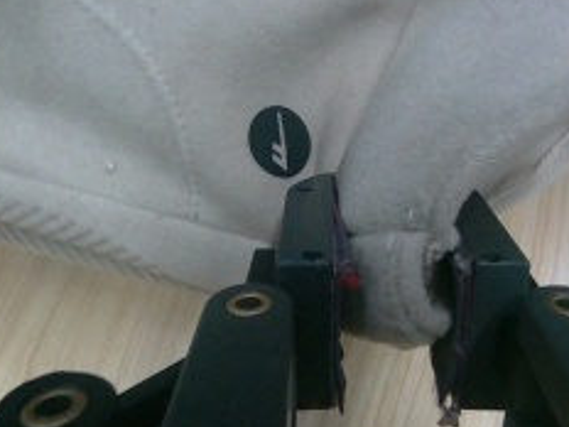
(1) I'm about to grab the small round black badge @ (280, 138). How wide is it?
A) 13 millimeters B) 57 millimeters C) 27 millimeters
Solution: A) 13 millimeters
